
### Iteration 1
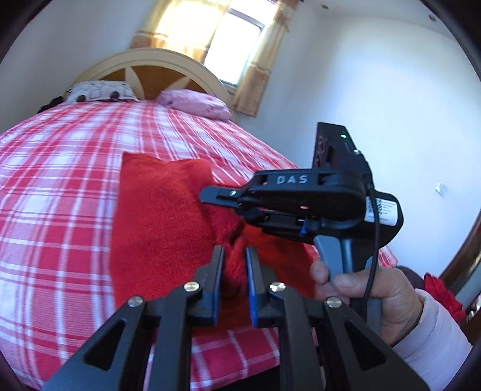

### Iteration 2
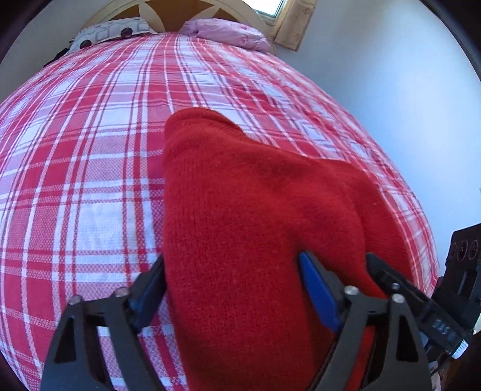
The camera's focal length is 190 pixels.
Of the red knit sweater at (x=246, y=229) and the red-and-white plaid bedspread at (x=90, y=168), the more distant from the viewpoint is the red-and-white plaid bedspread.
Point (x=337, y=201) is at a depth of 11.9 cm.
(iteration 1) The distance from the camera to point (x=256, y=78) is 164.1 cm.
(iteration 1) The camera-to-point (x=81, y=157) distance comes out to 29.2 cm.
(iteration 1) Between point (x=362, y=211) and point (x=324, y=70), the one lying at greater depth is point (x=324, y=70).
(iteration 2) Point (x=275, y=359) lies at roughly 6.4 cm from the camera.
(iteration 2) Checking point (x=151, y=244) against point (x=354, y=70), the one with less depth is point (x=151, y=244).
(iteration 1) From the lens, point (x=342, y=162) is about 13.3 cm away.
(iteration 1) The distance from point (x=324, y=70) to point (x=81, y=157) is 234.5 cm.
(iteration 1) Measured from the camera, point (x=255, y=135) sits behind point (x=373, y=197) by 204.0 cm.
